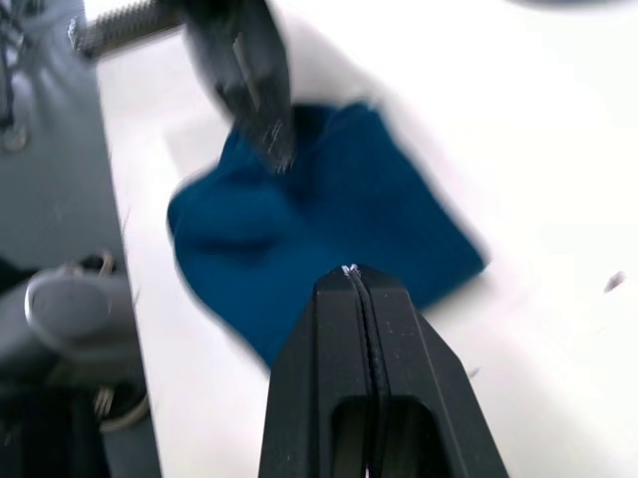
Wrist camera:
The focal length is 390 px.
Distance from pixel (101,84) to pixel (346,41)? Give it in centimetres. ~16.0 centimetres.
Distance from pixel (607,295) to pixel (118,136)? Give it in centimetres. ~24.1 centimetres.
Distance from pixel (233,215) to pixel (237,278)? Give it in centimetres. ~2.4 centimetres.
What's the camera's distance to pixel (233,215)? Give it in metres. ~0.149 metres.
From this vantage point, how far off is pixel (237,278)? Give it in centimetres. ~14.2 centimetres.
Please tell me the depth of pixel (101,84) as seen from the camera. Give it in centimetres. ~24.9 centimetres.
